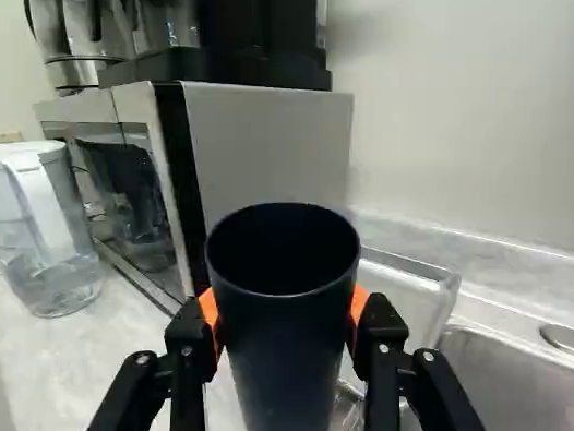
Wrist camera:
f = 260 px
[request] Between the surface at (255, 230) and the microwave at (262, 145), what's the distance, in cm? Reply in plain English.
[reply] About 19.1 centimetres, straight-line.
[request] What's the depth to the microwave at (262, 145), in cm? Reply in plain English.
[reply] Somewhere near 33.2 centimetres.
[request] For the surface at (480, 196) and the surface at (3, 87), whose distance to the camera is larger? Reply in plain English.
[reply] Looks like the surface at (3, 87).
[request] is the surface at (255, 230) behind the surface at (287, 166) depth-wise
[reply] No
[request] closer one? the surface at (92, 79) / the surface at (540, 1)
Reply in plain English.
[reply] the surface at (540, 1)
[request] So how far is the surface at (3, 87) from the surface at (294, 222), in cm? Reply in plain English.
[reply] 78.1 centimetres or so.
[request] Not the pixel distance, the real one: how far is the surface at (480, 196) from the surface at (287, 166), in cm? Reply in plain English.
[reply] Somewhere around 35.0 centimetres.
[request] Tell me how far it is between the surface at (92, 79) and the surface at (540, 1). Report lengths in cm. Reply in plain English.
[reply] Somewhere around 70.7 centimetres.
